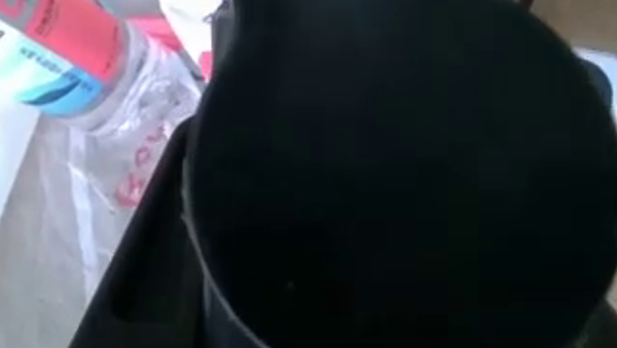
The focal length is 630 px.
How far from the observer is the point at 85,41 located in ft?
0.861

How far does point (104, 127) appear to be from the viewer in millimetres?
308

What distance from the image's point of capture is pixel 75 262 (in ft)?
0.996

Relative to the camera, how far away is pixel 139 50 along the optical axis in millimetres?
296

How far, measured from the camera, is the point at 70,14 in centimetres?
25.2

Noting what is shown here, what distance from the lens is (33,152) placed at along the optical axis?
328 millimetres
